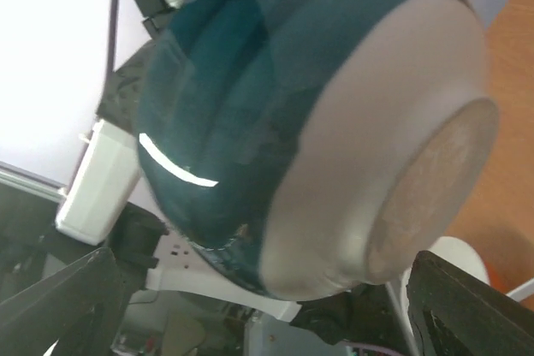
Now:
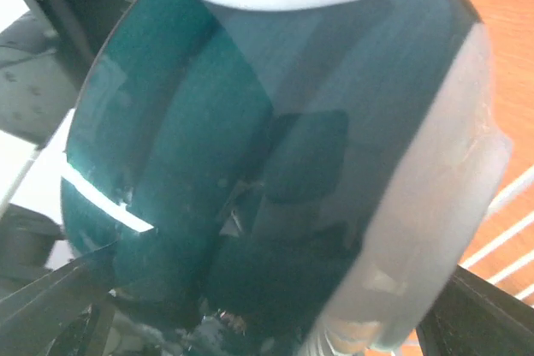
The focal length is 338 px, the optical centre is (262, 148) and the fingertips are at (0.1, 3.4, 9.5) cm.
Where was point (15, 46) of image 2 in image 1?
[141, 65]
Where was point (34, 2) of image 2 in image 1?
[154, 30]
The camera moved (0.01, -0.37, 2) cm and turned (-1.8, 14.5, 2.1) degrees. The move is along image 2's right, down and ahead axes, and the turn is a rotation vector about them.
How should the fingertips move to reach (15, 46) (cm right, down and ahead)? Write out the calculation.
Match in image 1: (141, 65)
Lens distortion: too large to triangulate
Depth by eye ≈ 19.0 cm
Right of the camera ≈ -14.1 cm
Down from the camera ≈ -5.8 cm
From the fingertips = (right, down, depth) - fingertips = (-14.1, -5.8, 19.0) - (0.1, 3.4, 9.5) = (-14.2, -9.2, 9.5) cm
Would the fingertips close on that exact spot? no
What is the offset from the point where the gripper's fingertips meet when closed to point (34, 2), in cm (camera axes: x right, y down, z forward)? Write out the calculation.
Match in image 1: (154, 30)
Lens distortion: too large to triangulate
Depth by eye ≈ 18.2 cm
Right of the camera ≈ -12.5 cm
Down from the camera ≈ -7.9 cm
From the fingertips = (right, down, depth) - fingertips = (-12.5, -7.9, 18.2) - (0.1, 3.4, 9.5) = (-12.6, -11.3, 8.7) cm
Would the fingertips close on that exact spot? no
